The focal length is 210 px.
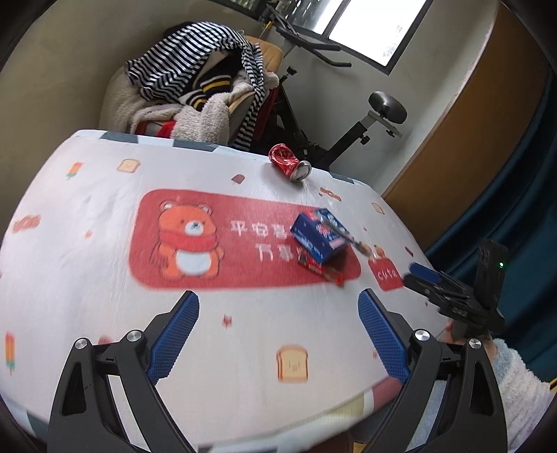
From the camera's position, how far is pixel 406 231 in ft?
1.955

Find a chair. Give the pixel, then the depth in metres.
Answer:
(271,55), 0.715 metres

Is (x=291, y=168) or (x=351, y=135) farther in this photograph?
(x=351, y=135)

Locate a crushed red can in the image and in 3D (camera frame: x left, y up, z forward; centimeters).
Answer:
[290,163], at (-3.0, 15.2, 46.0)

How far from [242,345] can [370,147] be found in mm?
1259

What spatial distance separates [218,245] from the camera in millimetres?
291

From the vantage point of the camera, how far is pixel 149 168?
334 millimetres

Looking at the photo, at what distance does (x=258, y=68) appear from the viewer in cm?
60.7

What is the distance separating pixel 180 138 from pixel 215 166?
260mm

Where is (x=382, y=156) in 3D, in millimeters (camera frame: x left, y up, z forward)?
(-633, 447, 1116)

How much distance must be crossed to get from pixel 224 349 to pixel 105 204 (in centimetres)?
26.5

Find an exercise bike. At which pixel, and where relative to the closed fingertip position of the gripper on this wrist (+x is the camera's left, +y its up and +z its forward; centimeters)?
(350,137), offset (-36.4, 49.7, 80.9)

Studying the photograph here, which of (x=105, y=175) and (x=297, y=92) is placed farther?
(x=297, y=92)

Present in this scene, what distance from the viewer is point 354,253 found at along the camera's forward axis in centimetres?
40.5

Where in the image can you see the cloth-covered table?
(87, 195)

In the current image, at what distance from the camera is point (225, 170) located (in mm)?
419

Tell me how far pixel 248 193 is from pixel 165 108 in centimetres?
49.8

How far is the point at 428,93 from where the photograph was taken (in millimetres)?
797

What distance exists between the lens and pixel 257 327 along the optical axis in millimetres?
234

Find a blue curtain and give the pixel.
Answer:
(515,195)

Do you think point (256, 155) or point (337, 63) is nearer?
point (256, 155)

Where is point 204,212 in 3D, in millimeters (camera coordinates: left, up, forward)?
(112, 30, 320)

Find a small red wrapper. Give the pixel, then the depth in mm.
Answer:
(322, 270), 329 mm
